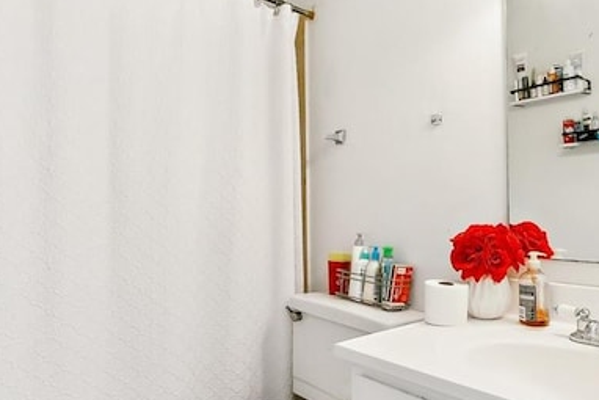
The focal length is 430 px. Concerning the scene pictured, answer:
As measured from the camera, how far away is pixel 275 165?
1.67 meters

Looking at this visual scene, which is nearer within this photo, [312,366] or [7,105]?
[7,105]

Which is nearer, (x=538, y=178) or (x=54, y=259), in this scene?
(x=538, y=178)

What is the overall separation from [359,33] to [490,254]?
3.17 feet

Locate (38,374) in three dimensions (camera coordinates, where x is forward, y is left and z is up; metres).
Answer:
(1.22, 0.70, -0.47)

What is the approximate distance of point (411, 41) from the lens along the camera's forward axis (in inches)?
54.2

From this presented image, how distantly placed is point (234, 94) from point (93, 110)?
0.46m

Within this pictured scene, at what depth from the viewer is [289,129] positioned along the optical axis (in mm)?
1681

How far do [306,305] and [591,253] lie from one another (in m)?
0.88

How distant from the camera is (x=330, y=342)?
1390 millimetres

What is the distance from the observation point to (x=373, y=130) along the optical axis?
1506mm

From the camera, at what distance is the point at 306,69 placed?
1826 mm

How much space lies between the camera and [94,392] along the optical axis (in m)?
1.29

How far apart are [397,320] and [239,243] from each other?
25.2 inches

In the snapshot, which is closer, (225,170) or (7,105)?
(7,105)

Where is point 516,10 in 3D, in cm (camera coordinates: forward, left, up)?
(110, -58, 50)

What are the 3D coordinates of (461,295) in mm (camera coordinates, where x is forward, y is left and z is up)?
(985, -392, -230)

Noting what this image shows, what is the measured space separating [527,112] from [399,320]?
2.16 ft

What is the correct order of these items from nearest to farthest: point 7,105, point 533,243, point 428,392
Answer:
point 428,392 → point 533,243 → point 7,105

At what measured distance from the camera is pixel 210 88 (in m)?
1.55

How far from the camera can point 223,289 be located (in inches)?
59.9

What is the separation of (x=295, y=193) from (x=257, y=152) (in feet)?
0.70

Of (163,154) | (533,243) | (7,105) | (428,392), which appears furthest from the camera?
(163,154)
